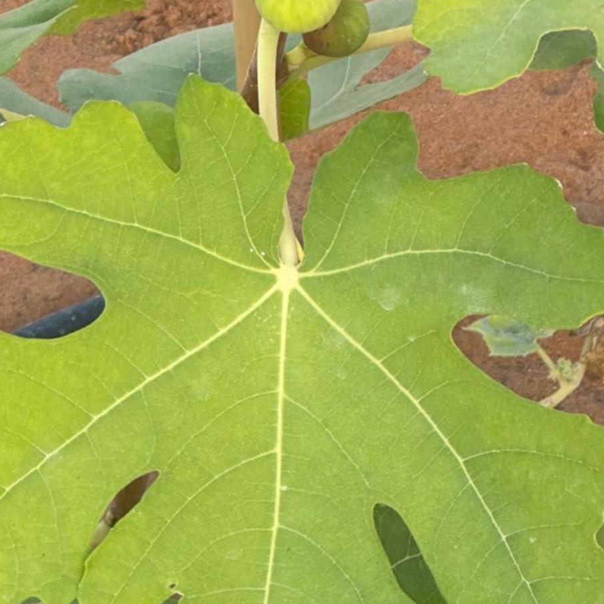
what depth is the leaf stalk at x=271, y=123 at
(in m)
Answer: around 0.636 meters
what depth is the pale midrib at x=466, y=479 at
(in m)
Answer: around 0.586 meters
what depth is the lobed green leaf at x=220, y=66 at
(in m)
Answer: around 0.863 meters
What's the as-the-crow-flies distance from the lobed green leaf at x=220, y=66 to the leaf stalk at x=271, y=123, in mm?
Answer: around 231 millimeters
